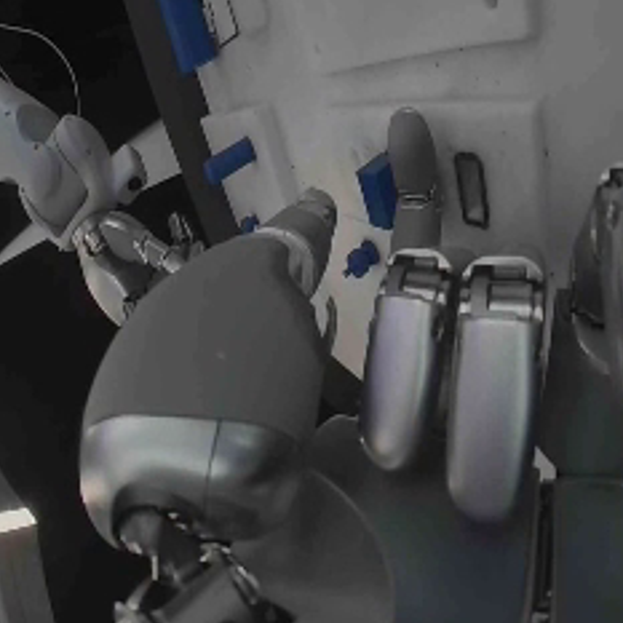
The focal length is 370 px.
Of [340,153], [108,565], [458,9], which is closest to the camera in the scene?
[458,9]

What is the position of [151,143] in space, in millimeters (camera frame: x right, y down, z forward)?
(-681, -533, 1354)

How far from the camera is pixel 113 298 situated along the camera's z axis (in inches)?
12.73

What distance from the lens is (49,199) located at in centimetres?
28.4

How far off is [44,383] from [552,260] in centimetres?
149.5

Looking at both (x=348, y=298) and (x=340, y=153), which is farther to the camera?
(x=348, y=298)

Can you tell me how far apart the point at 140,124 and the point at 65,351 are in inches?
30.38

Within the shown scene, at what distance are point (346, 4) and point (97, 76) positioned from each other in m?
1.501

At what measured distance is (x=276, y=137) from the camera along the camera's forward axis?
22.1 centimetres

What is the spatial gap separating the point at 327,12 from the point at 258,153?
0.125m

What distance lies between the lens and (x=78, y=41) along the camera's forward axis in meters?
1.074

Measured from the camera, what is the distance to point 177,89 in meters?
0.398

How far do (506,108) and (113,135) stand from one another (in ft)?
5.112

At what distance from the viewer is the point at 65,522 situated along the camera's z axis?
3.731 ft

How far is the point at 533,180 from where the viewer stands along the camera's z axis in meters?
0.086

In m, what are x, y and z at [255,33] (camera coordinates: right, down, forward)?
(-0.037, -0.131, 0.187)

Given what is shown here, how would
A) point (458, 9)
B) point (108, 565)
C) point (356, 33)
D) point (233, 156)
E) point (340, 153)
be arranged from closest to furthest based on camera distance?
point (458, 9) < point (356, 33) < point (340, 153) < point (233, 156) < point (108, 565)

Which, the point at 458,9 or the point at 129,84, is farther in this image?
the point at 129,84

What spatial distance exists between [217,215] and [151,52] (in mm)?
221

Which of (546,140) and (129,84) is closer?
(546,140)

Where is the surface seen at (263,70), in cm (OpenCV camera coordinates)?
(-3.2, -11.8, 20.1)

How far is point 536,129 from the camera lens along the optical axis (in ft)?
0.261

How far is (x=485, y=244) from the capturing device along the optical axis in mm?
115
